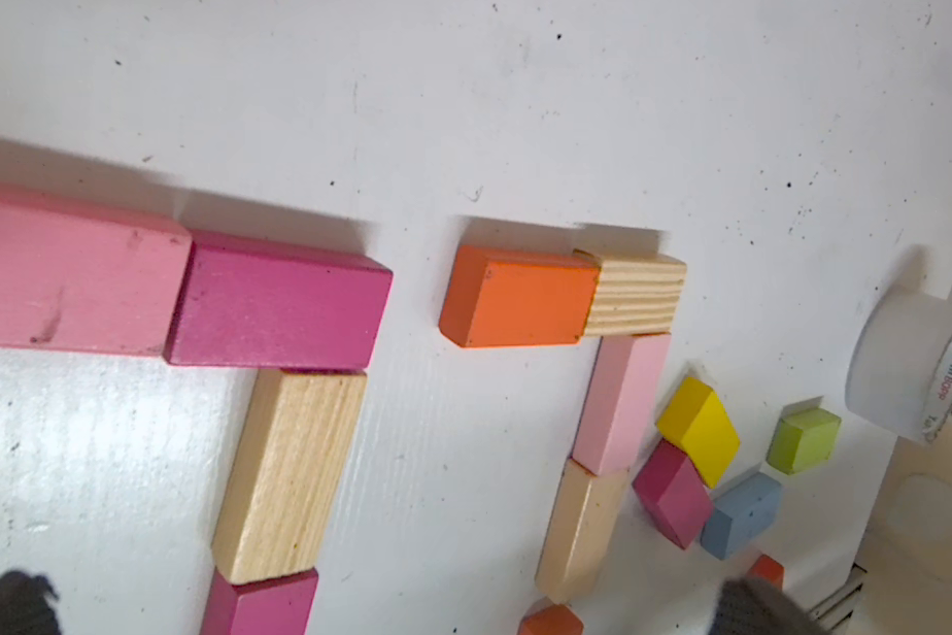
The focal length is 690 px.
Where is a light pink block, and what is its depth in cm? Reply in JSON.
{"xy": [621, 398], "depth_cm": 28.9}
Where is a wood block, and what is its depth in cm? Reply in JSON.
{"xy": [292, 455], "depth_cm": 19.3}
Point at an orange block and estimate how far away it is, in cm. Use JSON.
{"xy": [518, 295], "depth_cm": 23.1}
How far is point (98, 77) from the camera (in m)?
0.150
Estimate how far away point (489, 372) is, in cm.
25.5
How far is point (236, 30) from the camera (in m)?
0.165
